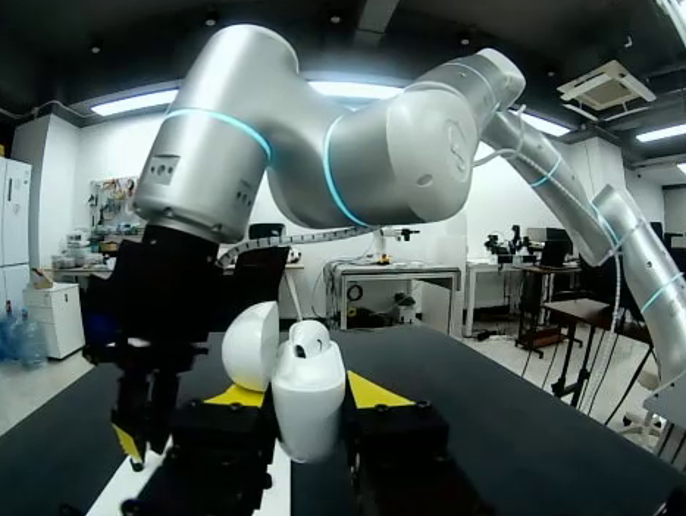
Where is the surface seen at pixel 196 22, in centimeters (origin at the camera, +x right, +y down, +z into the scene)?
(-143.0, -243.2, 222.6)

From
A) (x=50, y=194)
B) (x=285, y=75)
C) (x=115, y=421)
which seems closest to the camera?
(x=115, y=421)

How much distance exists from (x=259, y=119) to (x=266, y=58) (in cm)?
6.2

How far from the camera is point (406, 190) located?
22.1 centimetres

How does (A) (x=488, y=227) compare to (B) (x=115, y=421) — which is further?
(A) (x=488, y=227)

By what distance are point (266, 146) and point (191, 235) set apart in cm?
9.1

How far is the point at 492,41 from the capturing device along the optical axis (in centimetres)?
269.4

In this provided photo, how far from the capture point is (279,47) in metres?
0.22

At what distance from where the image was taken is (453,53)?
2851 mm

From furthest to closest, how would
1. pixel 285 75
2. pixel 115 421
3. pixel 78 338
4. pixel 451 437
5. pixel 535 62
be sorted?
pixel 535 62 → pixel 78 338 → pixel 451 437 → pixel 285 75 → pixel 115 421

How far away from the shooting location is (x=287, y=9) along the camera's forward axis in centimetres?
231.7

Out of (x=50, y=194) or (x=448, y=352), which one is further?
(x=50, y=194)

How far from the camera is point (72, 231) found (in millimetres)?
2632

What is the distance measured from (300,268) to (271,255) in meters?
0.80

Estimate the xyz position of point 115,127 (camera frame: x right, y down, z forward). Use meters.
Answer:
(-2.665, -1.584, 2.710)

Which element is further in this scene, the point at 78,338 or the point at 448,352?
the point at 78,338

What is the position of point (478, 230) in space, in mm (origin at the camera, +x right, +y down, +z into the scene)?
(1578, -321, 3365)

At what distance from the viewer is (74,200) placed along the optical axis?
264.3 cm

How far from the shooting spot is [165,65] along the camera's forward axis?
92.69 inches

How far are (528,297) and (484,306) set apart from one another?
689 mm

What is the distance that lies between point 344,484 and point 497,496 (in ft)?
0.45

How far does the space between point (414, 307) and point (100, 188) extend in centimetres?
384.6

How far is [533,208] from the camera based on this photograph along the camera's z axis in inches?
137.86
